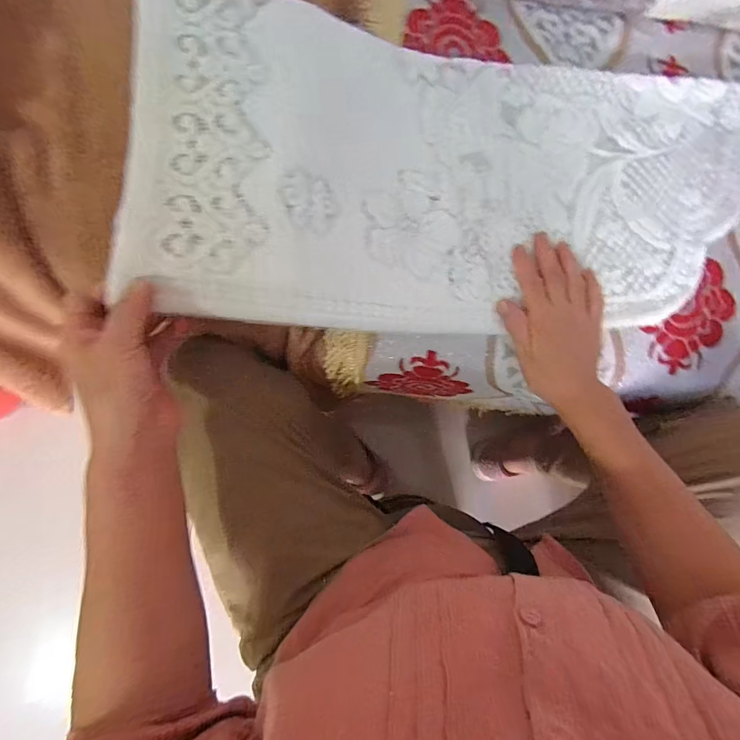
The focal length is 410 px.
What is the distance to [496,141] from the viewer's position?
470mm

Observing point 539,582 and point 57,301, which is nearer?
point 539,582

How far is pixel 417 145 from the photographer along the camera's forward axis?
45.7cm

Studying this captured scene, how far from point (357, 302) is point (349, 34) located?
0.282 m

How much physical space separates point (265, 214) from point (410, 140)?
192 mm

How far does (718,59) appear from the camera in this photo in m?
0.525

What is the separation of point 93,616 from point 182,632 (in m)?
0.060

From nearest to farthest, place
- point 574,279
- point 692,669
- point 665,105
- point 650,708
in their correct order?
point 650,708 → point 692,669 → point 574,279 → point 665,105

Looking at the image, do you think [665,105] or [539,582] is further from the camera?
[665,105]

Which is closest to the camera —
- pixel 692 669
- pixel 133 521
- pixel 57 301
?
pixel 692 669

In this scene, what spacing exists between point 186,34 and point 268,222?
0.193 metres

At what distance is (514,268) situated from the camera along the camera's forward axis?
1.454 feet

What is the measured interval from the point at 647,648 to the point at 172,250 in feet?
1.415

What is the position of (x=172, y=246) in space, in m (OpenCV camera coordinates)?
(-0.160, -0.100, 0.356)

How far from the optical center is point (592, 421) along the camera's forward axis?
38.4cm

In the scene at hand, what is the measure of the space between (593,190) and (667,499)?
0.344 meters

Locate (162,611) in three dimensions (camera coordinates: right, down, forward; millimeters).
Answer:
(-147, 172, 296)

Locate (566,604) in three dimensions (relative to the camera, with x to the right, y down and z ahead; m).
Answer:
(0.122, 0.146, 0.240)

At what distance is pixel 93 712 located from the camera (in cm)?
25.9

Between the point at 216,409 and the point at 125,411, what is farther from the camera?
the point at 216,409

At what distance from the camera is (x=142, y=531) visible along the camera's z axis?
0.973 ft

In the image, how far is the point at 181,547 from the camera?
0.322 meters

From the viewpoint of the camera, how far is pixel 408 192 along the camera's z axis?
1.461 feet
